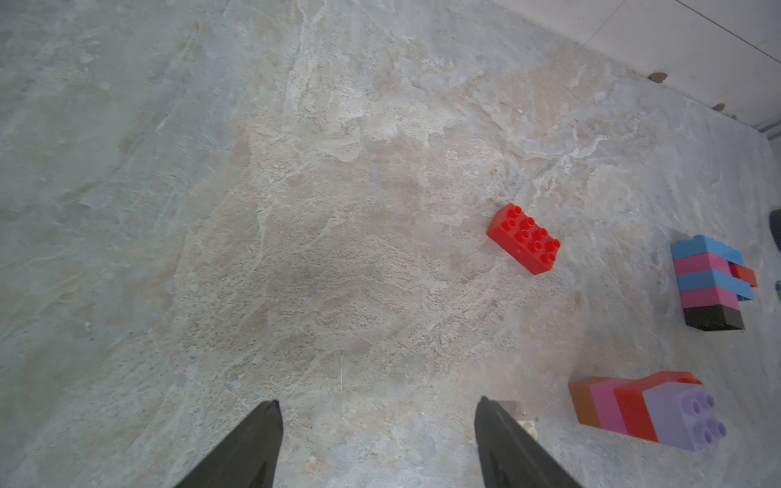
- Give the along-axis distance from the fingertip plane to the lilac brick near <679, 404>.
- 0.052 meters
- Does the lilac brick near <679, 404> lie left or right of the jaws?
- right
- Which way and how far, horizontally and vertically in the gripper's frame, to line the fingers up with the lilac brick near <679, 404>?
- 0.191 meters right, then 0.068 meters down
